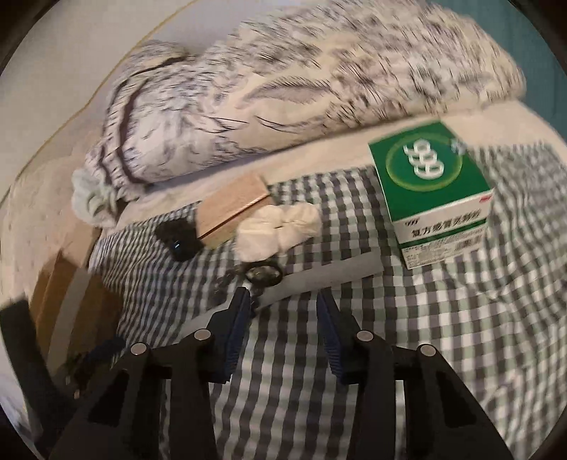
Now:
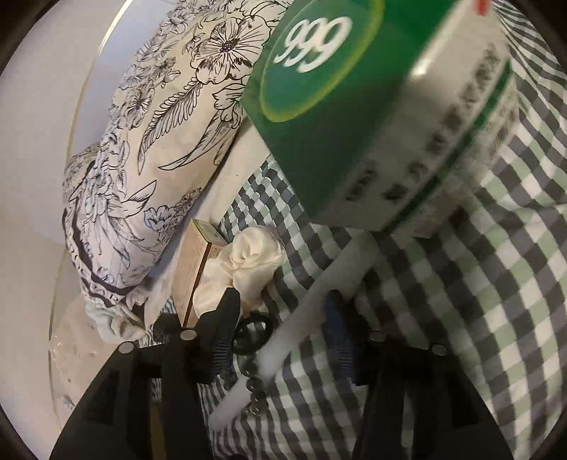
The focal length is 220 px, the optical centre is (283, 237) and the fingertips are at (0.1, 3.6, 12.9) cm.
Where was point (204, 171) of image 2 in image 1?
[278, 142]
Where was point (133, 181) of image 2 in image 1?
[228, 109]
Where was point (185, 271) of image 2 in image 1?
[227, 201]
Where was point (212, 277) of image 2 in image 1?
[266, 217]
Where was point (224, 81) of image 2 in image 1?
[345, 102]
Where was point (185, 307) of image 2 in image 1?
[211, 225]
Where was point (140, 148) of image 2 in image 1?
[252, 91]
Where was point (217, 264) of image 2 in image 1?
[276, 211]
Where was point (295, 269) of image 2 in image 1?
[323, 243]
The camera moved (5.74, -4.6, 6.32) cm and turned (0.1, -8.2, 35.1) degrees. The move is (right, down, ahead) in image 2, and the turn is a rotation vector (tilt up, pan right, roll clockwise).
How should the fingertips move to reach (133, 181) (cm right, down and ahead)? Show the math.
In image 1: (228, 109)
Lens distortion: too large to triangulate
Depth ~ 22.6 cm
Right of the camera ~ -19.3 cm
Down from the camera ~ -7.2 cm
From the fingertips = (right, down, depth) - fingertips = (-19.3, -7.2, 22.6) - (0.1, 3.6, 12.9) = (-19.4, -10.8, 9.7) cm
Is that point where the fingertips would close? no
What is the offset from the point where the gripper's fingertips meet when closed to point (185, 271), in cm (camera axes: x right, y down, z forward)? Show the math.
In image 1: (227, 201)
Lens distortion: too large to triangulate
Depth ~ 21.6 cm
Right of the camera ~ -10.6 cm
Down from the camera ~ 3.6 cm
From the fingertips = (right, down, depth) - fingertips = (-10.6, 3.6, 21.6) - (0.1, 3.6, 12.9) = (-10.7, 0.0, 8.7) cm
Is that point where the fingertips would close? no
